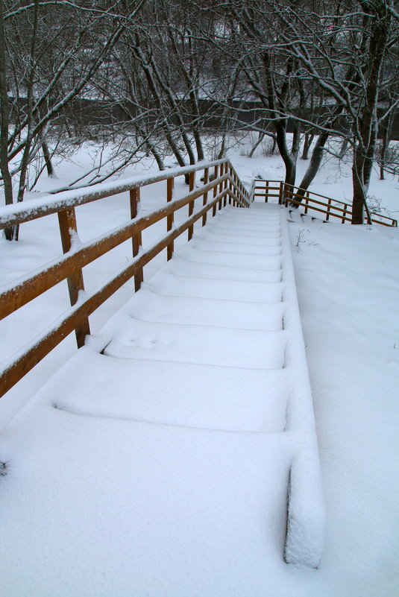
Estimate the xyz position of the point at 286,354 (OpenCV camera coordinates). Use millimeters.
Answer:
(518, 332, 2180)

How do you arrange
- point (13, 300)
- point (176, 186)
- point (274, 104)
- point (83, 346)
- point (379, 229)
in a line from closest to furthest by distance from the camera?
1. point (13, 300)
2. point (83, 346)
3. point (379, 229)
4. point (274, 104)
5. point (176, 186)

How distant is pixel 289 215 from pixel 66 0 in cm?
963

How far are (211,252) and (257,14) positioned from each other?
8669 millimetres

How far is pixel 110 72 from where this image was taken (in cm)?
952

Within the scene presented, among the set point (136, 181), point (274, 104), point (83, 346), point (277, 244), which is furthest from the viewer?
point (274, 104)

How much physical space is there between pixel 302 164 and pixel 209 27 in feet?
68.6

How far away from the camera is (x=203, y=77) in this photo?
12414 mm

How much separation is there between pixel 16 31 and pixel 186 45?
9496mm

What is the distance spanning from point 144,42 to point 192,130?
2.72 metres

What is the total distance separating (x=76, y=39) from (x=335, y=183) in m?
24.3

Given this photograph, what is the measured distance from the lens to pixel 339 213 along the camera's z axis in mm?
20859

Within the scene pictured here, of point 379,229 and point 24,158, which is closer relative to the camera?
point 24,158

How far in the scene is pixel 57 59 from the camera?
6117 millimetres

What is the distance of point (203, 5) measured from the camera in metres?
9.38

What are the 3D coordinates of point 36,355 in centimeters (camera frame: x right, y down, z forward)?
(-76, 26, 171)

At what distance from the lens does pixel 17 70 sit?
20.7ft

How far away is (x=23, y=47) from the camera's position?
6.36m

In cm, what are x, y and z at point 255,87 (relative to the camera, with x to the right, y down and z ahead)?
(195, -735, 1279)

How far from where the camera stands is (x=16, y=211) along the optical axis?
149cm

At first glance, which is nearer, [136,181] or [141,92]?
[136,181]

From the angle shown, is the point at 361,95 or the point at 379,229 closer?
the point at 379,229

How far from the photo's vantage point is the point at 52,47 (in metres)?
6.59
